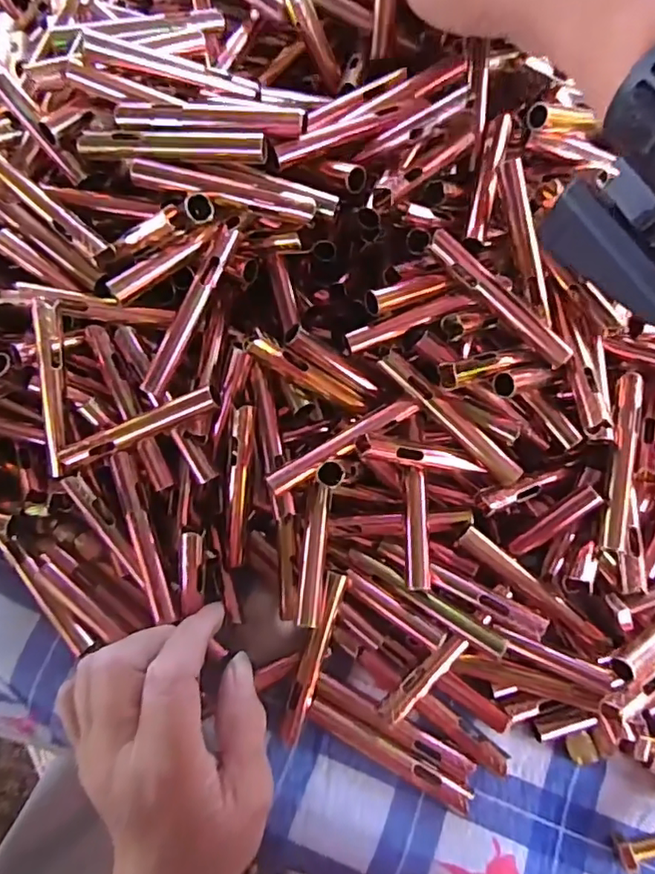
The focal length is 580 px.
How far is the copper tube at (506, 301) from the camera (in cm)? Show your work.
Edge pixels: (431, 237), (566, 364)
Real size ≈ 8.6 cm
Size in pixels = √((566 - 431)² + (364 - 237)²) = 185 px
Depth = focal length × real size / size in pixels = 580 × 8.6 / 185 = 27.0 cm
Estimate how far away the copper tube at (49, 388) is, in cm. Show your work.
Edge pixels: (41, 298), (60, 476)
Real size ≈ 8.2 cm
Size in pixels = √((60 - 41)² + (476 - 298)²) = 179 px
Depth = focal length × real size / size in pixels = 580 × 8.2 / 179 = 26.6 cm
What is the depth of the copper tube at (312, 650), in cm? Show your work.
Edge pixels: (337, 573), (288, 744)
Real size ≈ 8.4 cm
Size in pixels = √((337 - 288)² + (744 - 573)²) = 178 px
Depth = focal length × real size / size in pixels = 580 × 8.4 / 178 = 27.4 cm
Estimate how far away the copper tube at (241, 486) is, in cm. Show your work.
Edge pixels: (246, 405), (233, 569)
Real size ≈ 8.1 cm
Size in pixels = √((246 - 233)² + (569 - 405)²) = 165 px
Depth = focal length × real size / size in pixels = 580 × 8.1 / 165 = 28.5 cm
